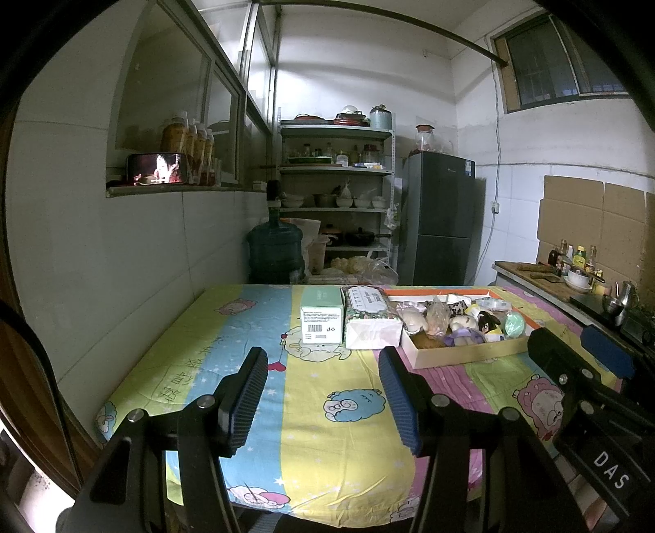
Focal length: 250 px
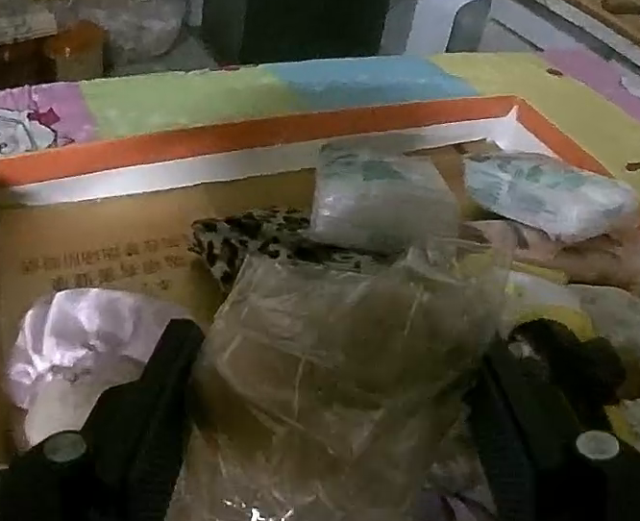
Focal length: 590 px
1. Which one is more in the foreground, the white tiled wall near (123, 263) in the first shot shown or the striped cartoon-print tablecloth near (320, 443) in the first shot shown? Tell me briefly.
Looks like the striped cartoon-print tablecloth.
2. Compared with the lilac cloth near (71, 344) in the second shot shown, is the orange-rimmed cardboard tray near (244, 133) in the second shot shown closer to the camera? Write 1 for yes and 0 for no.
0
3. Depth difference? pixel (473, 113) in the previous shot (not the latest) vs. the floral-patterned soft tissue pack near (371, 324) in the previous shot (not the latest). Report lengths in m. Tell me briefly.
Around 1.431 metres deeper.
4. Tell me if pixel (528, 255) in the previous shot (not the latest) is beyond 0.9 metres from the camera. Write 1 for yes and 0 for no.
1
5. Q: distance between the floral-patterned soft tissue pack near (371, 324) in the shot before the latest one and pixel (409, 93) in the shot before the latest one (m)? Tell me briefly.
Roughly 2.811 metres.
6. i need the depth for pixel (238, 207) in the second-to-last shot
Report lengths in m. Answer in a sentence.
It's about 0.982 metres away.
